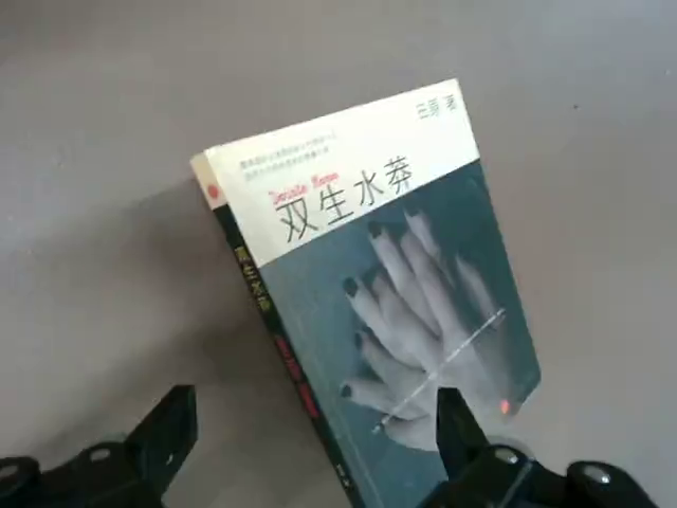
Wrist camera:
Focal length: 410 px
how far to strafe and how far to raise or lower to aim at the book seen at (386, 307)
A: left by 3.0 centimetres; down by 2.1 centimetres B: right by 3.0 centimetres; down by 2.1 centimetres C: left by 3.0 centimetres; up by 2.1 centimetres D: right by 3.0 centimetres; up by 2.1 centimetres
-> D: right by 3.0 centimetres; up by 2.1 centimetres
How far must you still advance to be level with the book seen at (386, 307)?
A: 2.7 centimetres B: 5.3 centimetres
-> B: 5.3 centimetres
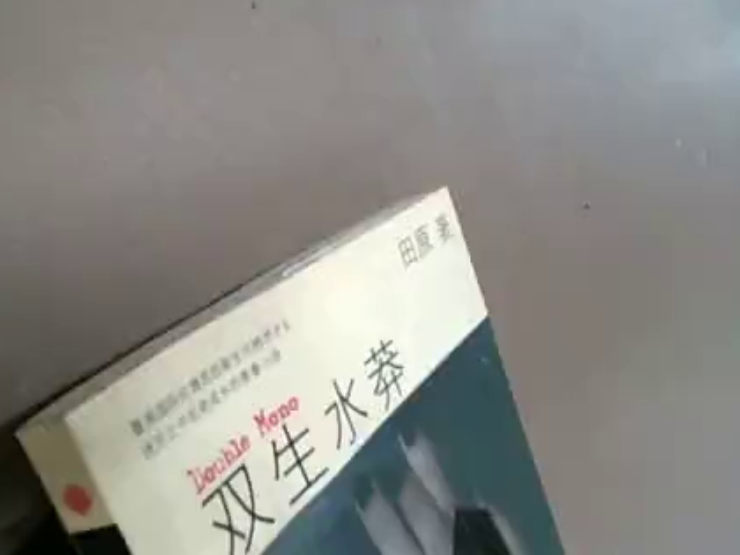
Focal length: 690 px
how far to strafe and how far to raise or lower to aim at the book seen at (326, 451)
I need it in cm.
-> Right by 1.2 centimetres; up by 1.1 centimetres.
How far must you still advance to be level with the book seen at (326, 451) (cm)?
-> 1.5 centimetres.
